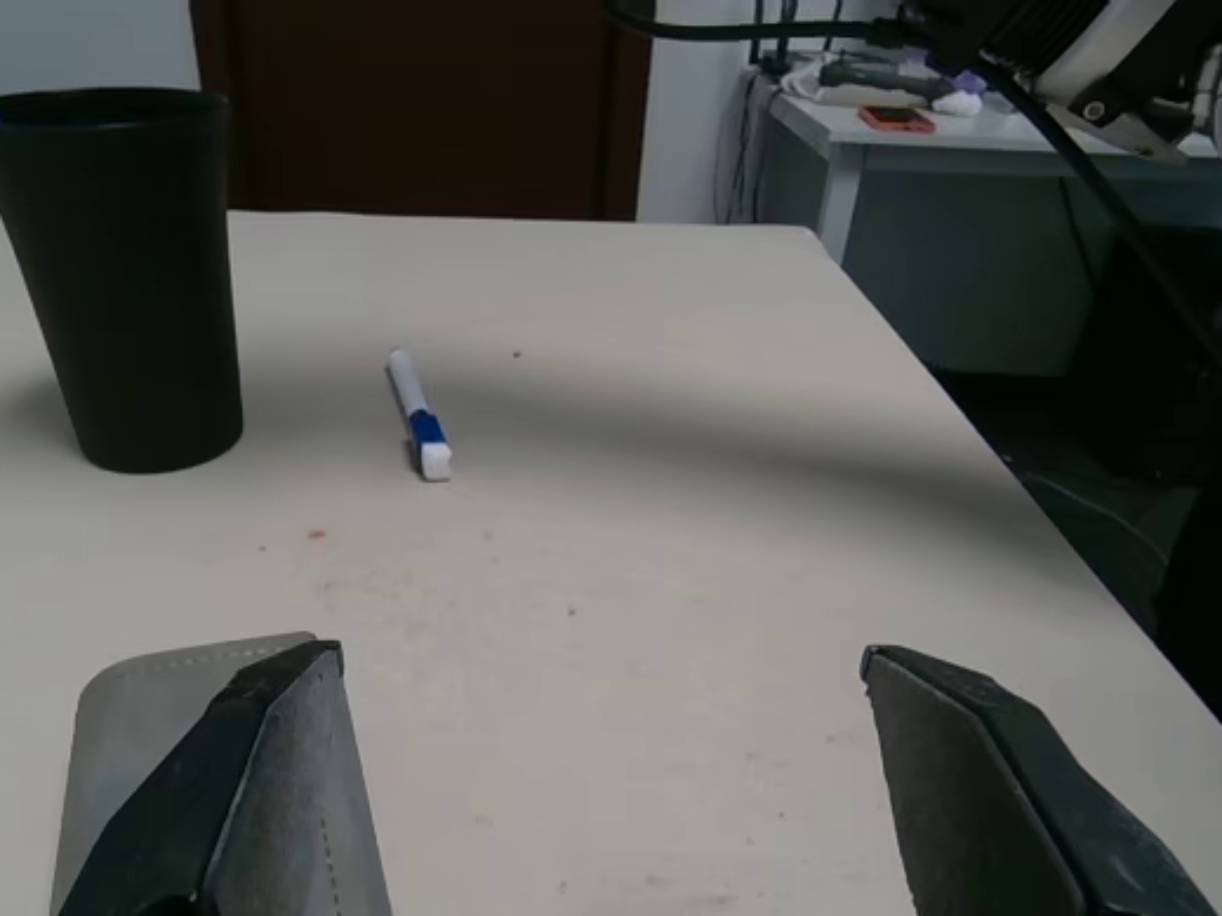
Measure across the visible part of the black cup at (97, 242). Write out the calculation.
True size ≈ 13.3 cm
Edge pixels: (90, 89), (108, 470)
Apparent size = √((108 - 90)² + (470 - 89)²) = 381 px
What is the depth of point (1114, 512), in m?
1.740
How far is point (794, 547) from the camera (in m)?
0.296
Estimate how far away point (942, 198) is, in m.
1.869
